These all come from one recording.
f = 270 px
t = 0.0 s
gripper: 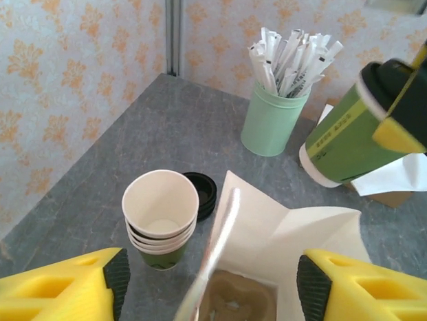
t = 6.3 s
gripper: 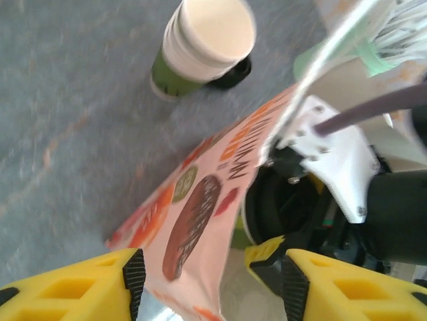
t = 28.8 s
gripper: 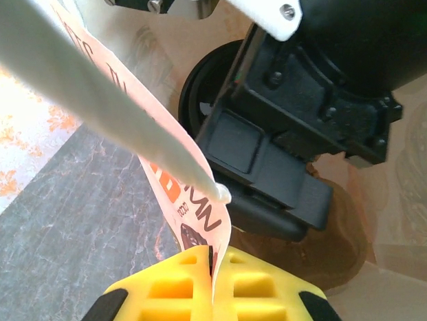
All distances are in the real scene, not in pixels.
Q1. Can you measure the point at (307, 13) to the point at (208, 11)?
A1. About 4 cm apart.

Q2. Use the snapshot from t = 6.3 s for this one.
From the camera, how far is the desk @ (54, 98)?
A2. The depth is 34 cm.

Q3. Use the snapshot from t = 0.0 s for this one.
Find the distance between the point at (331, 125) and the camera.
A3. Maybe 26 cm.

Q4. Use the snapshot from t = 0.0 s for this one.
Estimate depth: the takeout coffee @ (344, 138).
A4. Approximately 25 cm.

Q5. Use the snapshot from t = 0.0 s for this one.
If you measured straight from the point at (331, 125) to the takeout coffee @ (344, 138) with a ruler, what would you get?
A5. Roughly 2 cm.

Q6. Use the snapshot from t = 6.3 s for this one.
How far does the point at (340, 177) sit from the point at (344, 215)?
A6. Approximately 3 cm.

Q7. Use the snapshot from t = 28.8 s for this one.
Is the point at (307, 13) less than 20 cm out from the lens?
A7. yep

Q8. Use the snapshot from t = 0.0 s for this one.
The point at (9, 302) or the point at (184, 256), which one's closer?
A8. The point at (9, 302) sits closer.

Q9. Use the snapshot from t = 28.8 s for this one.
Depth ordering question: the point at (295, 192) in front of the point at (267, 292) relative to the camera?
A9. nope

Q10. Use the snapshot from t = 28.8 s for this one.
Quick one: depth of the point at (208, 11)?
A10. The camera is 10 cm from the point at (208, 11).

